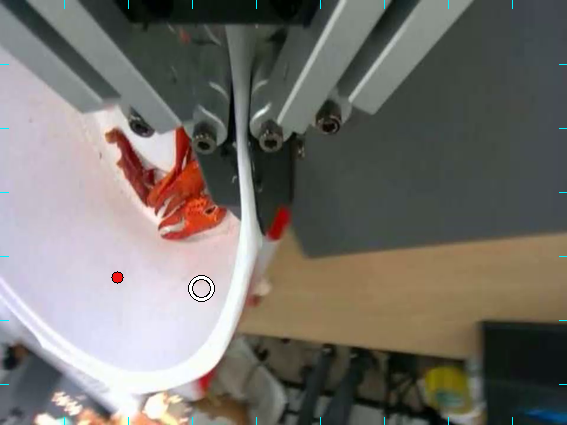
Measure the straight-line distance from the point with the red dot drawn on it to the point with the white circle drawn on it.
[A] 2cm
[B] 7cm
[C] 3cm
[B] 7cm
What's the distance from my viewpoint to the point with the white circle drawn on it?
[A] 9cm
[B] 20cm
[B] 20cm
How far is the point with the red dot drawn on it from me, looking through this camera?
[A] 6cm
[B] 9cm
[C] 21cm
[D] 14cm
[C] 21cm
